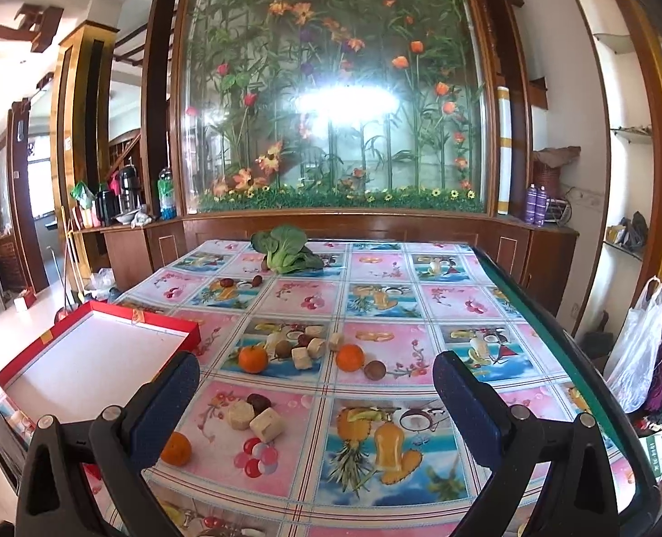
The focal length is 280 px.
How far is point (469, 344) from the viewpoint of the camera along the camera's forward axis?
1.153 feet

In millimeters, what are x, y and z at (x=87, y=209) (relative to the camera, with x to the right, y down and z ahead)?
(-1696, -428, 1379)

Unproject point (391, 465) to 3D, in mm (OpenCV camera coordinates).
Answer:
(55, 169, 195)

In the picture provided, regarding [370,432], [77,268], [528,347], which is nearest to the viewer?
[370,432]

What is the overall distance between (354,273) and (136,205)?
1.739 metres

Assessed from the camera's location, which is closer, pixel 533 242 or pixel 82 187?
pixel 533 242

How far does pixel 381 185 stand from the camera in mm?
1451

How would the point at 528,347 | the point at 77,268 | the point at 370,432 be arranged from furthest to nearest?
the point at 77,268
the point at 528,347
the point at 370,432

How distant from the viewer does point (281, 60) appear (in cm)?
121.1

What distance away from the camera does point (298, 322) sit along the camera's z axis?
0.418 metres

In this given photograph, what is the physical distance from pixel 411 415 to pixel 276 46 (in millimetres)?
1716

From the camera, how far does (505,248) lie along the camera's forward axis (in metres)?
1.348

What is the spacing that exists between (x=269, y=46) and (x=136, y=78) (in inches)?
140.26

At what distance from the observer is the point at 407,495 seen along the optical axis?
6.39 inches

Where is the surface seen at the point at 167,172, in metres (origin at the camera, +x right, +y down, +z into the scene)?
(-0.961, -0.577, 1.385)

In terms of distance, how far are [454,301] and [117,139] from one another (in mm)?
6419

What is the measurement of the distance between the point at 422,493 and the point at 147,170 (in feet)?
6.178

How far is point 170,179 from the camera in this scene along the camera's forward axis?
139.2cm

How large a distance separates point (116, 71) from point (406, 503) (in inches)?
194.76

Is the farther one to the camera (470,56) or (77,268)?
(77,268)

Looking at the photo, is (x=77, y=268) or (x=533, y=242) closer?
(x=533, y=242)

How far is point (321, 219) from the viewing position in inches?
55.96

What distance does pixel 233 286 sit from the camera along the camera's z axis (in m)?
0.541
